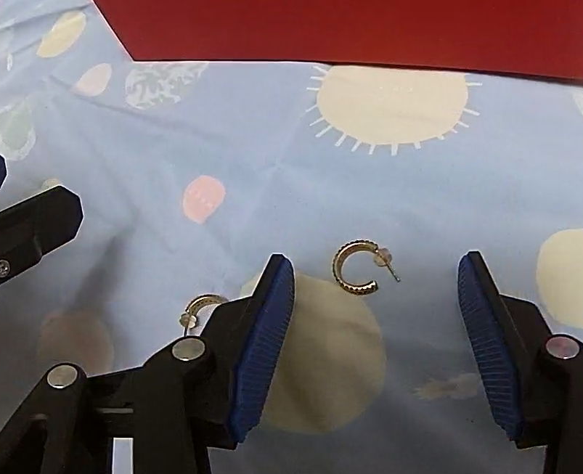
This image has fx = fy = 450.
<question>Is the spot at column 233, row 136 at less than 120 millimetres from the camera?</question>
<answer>Nope</answer>
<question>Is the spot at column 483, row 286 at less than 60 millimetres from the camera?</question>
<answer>Nope</answer>
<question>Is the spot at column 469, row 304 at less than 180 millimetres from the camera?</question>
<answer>Yep</answer>
